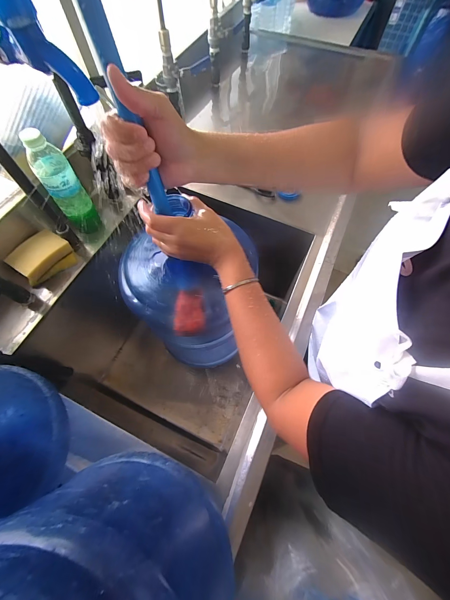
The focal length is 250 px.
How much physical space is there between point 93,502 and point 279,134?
1.412 feet

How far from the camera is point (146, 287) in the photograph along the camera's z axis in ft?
1.328

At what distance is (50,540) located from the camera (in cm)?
15.7

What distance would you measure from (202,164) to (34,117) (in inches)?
15.75

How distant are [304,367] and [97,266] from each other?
1.842 feet

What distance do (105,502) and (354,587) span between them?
40.2 centimetres

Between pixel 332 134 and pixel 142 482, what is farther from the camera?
pixel 332 134

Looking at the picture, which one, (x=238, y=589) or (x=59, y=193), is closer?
(x=238, y=589)

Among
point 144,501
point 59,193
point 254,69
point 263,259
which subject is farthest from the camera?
point 254,69

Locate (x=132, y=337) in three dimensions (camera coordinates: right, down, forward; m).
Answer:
(-0.321, 0.131, 0.864)

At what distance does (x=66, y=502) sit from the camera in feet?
0.694

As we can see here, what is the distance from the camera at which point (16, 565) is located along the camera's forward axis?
138mm

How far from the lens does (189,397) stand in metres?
0.760

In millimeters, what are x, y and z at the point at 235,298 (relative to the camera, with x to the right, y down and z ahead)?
(14, -2, 339)

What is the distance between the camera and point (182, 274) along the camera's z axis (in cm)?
42.1

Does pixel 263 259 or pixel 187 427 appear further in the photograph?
pixel 263 259

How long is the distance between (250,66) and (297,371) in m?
1.265

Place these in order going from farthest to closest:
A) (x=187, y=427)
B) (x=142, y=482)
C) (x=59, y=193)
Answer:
(x=187, y=427) > (x=59, y=193) > (x=142, y=482)

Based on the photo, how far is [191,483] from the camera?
31.9 centimetres

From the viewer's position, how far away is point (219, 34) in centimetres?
71.2

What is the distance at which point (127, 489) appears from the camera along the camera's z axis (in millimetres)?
246

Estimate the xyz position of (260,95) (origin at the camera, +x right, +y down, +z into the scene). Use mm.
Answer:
(163, -932, 1133)

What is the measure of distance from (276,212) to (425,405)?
0.510 meters
